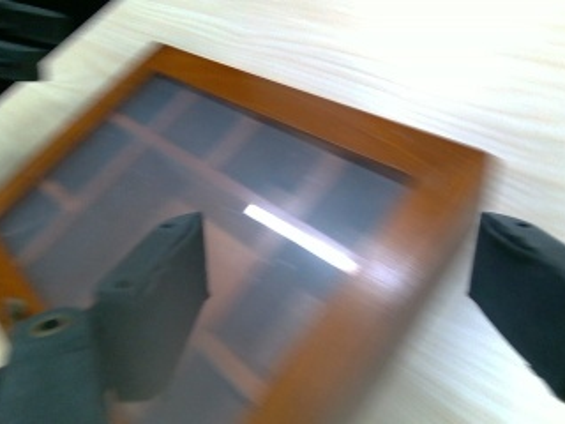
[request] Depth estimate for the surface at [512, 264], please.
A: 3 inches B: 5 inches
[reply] A
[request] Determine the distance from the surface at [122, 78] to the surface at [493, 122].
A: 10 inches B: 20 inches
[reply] A
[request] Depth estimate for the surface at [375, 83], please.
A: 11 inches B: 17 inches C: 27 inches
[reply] A
